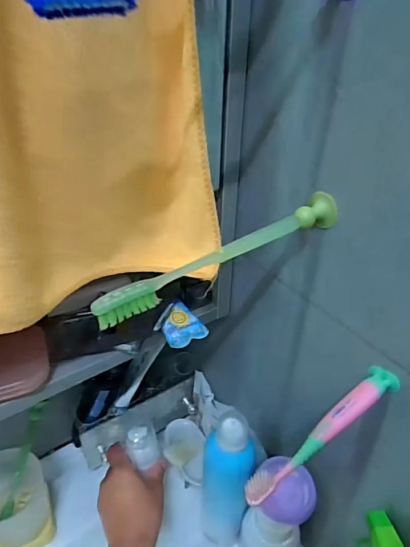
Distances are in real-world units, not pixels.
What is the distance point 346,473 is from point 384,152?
11.98 inches

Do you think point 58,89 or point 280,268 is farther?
point 280,268

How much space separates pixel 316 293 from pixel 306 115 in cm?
14.4

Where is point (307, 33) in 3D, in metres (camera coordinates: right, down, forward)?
(0.069, -0.161, 0.263)

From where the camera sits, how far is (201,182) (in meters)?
0.280

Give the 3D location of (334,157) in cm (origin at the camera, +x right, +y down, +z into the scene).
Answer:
(9.2, -8.2, 27.9)

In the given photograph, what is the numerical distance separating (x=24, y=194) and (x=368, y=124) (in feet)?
0.716

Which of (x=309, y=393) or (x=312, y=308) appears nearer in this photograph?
(x=312, y=308)

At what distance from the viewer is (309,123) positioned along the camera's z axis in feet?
0.944

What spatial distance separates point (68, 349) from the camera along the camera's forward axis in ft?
1.272

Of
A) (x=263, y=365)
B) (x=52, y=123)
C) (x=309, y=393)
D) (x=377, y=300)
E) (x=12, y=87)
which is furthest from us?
(x=263, y=365)

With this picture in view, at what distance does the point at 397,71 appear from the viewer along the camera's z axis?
0.226 meters

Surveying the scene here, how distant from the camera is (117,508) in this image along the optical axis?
17.01 inches

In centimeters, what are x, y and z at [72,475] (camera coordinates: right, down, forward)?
(-19.6, 30.0, 58.0)

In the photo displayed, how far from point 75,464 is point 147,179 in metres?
0.485

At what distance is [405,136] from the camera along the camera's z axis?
23.3 cm

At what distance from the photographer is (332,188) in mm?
289

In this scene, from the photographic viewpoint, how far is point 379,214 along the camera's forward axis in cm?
26.3

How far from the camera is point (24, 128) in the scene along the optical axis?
224 millimetres

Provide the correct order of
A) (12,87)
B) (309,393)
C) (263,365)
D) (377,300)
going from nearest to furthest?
1. (12,87)
2. (377,300)
3. (309,393)
4. (263,365)

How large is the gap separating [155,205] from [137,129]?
0.208ft

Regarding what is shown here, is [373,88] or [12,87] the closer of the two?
[12,87]

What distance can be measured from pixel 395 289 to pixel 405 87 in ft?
0.422
